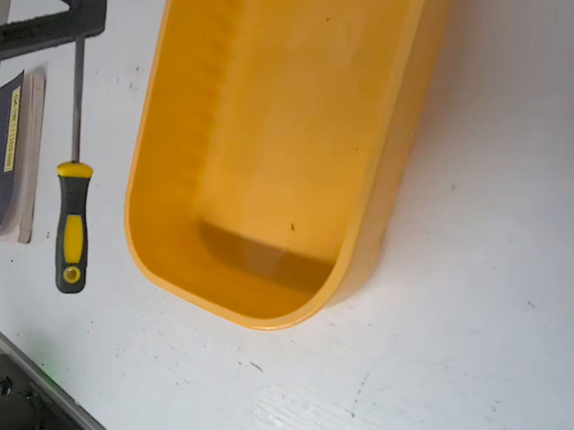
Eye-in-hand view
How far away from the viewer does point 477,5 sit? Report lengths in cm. 28.7
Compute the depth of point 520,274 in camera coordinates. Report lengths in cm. 26.0
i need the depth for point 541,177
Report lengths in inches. 10.3
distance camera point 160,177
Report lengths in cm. 33.5
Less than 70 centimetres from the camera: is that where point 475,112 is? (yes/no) Yes.
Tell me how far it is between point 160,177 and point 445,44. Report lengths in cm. 18.1
